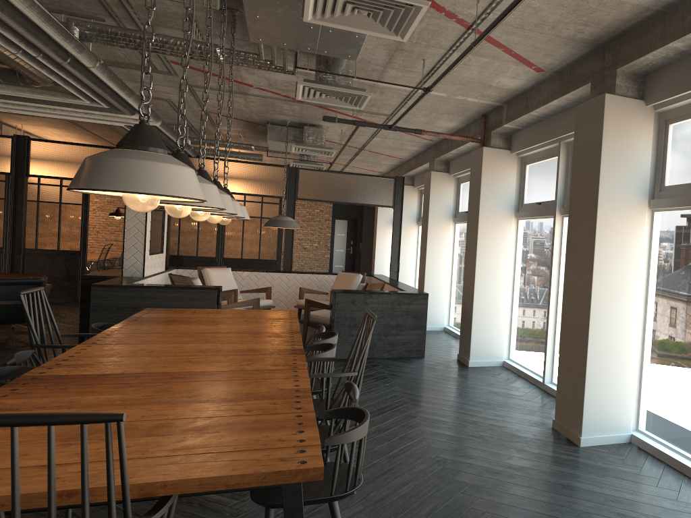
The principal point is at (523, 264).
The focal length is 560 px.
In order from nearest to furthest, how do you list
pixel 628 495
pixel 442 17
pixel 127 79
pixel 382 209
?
pixel 628 495, pixel 442 17, pixel 127 79, pixel 382 209

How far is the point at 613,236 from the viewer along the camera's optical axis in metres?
4.29

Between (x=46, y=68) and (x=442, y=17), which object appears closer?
(x=442, y=17)

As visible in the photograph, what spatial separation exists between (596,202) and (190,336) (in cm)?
288

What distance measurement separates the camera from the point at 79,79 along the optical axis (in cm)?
516

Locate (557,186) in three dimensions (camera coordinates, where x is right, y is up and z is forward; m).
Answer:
(0.35, 0.82, 5.88)

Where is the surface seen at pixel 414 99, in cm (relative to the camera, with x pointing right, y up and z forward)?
(-125, 189, 642)

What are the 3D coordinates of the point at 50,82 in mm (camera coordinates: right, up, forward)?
(-4533, 1745, 5377)

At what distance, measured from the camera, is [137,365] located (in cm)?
271

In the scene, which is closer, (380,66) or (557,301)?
(380,66)

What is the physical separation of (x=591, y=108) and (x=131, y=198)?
3.33 m

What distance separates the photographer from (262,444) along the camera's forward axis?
1795 mm

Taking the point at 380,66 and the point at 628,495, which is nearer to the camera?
the point at 628,495

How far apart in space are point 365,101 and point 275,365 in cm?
298

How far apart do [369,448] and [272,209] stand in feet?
28.2

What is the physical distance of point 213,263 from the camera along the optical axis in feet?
35.6

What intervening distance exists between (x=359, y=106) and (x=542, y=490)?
12.6ft

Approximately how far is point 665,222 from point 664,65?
45.7 inches

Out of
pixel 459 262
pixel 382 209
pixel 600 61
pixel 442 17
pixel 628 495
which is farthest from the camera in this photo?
pixel 382 209

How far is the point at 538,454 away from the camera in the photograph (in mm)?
4044

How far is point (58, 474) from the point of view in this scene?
4.91ft

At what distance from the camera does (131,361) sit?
2.78 m

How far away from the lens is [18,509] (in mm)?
1274
